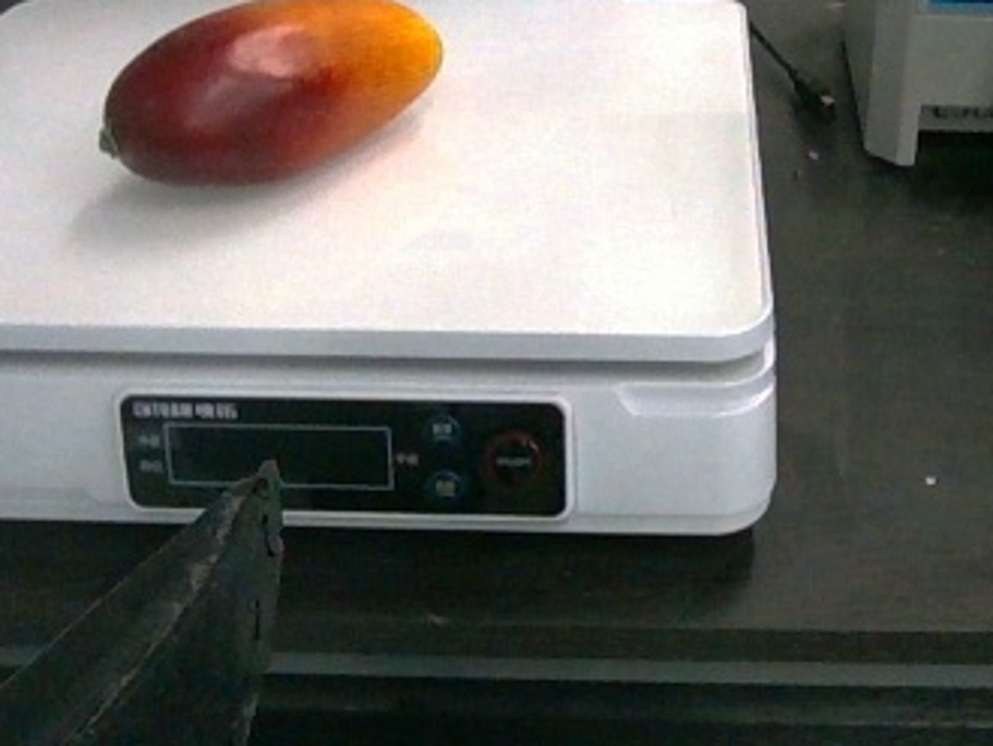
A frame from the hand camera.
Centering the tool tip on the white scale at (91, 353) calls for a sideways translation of 17.5 centimetres to the left.
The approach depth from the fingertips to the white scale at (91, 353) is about 20.8 centimetres.
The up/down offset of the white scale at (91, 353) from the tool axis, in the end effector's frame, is 13.5 centimetres down.
